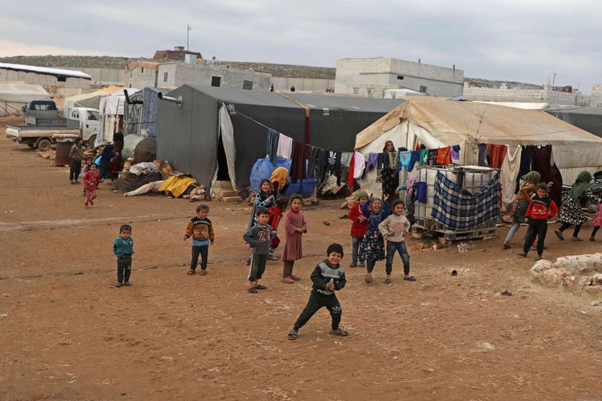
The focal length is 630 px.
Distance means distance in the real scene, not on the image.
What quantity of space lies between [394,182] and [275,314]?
7940 millimetres

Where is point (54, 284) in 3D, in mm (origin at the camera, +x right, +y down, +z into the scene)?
(-3545, 1206, 9110)

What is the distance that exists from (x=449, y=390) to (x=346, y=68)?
4577 centimetres

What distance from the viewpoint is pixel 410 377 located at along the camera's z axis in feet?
19.1

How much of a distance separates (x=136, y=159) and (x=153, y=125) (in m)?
2.00

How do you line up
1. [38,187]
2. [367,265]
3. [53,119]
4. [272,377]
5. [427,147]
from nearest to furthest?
[272,377], [367,265], [427,147], [38,187], [53,119]

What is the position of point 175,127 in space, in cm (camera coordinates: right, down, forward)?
(-396, -232, 1993)

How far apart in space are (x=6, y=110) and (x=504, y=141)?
3800 cm

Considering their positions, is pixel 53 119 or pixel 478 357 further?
pixel 53 119

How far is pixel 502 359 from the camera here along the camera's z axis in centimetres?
631

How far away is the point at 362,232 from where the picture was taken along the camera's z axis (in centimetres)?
994

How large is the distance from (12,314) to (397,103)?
1867 cm

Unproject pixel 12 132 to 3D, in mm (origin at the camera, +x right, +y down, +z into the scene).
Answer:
(-13375, -3164, 29306)

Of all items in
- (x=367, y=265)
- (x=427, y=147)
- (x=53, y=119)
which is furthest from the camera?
(x=53, y=119)

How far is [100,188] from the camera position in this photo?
19728mm

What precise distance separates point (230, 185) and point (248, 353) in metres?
11.9

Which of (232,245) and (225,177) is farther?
(225,177)

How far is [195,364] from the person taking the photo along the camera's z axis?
6.11 m

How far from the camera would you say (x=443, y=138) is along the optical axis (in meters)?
15.0

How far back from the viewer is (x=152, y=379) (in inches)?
227

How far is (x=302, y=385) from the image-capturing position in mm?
5635

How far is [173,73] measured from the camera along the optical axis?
3663 centimetres
